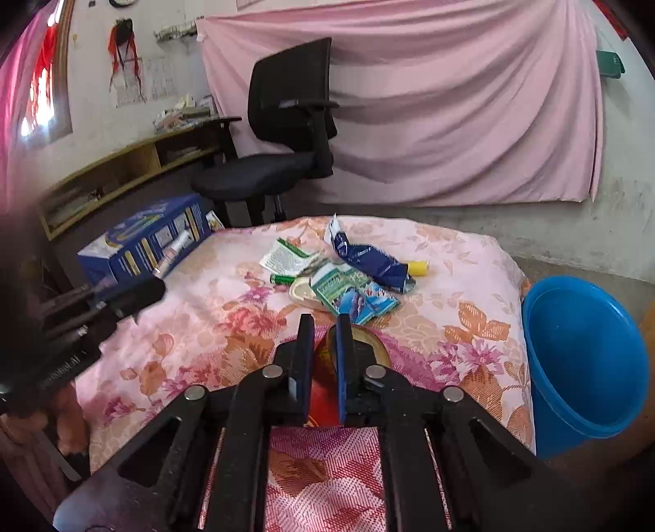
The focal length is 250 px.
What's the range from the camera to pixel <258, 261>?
30.0 cm
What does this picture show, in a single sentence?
A gripper reaches toward a bed or table covered in floral fabric with packets and other small items on it, in a room with a chair and a pink cloth on the wall.
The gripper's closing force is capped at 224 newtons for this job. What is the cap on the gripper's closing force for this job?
The closing force is capped at 224 newtons.
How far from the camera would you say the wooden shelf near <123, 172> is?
79.6 cm
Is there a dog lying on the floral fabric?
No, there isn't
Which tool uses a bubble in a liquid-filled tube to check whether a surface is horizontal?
A spirit level
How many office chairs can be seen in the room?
One
